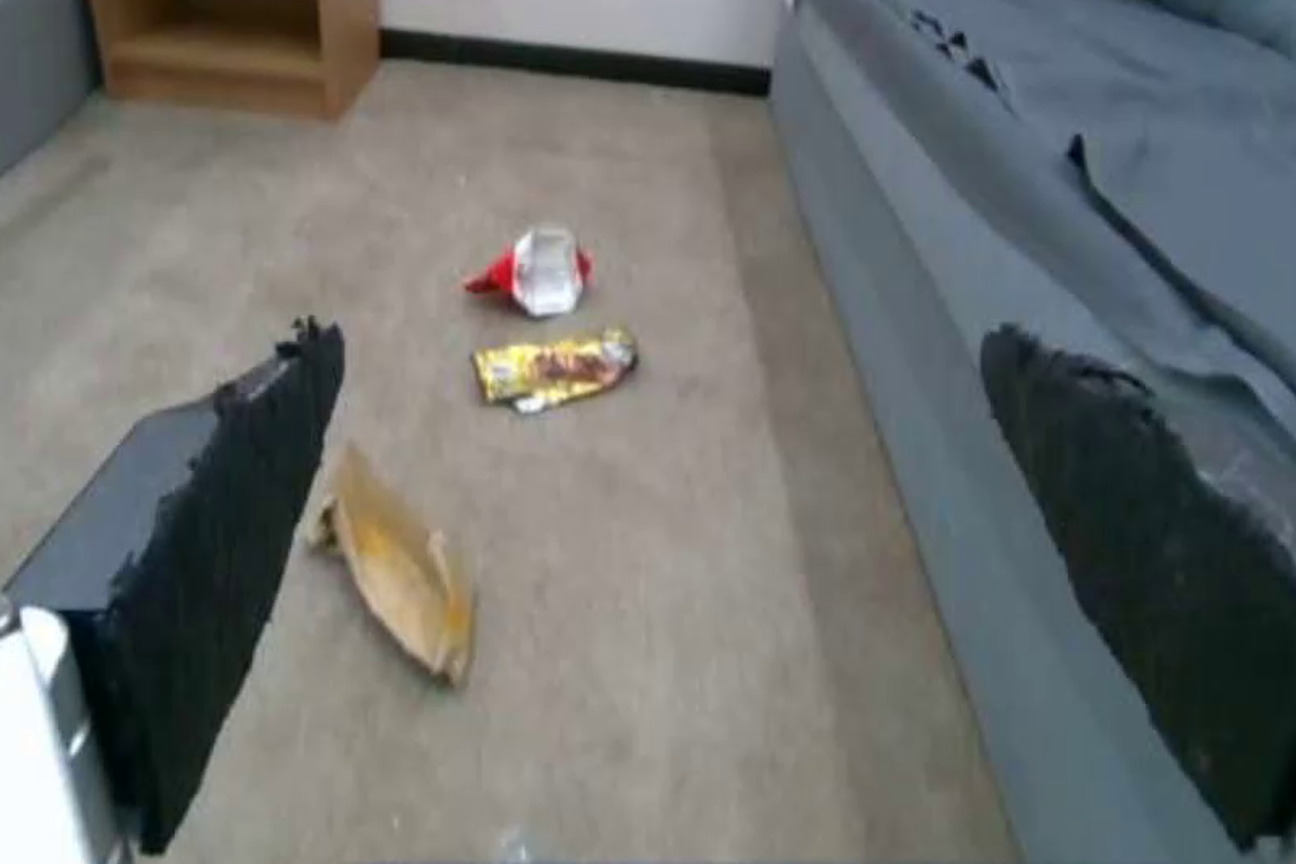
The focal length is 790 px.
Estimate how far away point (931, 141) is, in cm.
72.4
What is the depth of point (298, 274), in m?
1.009
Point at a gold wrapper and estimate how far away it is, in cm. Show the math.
Position in the image: (534, 376)
Opposite edges: (480, 386), (636, 358)
Size in the image = sqrt((636 - 480)^2 + (386 - 358)^2) = 158 px
Real size ≈ 18.2 cm
Distance from the camera = focal length * real size / size in the image = 790 * 18.2 / 158 = 91.0 cm
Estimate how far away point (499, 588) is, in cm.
68.0
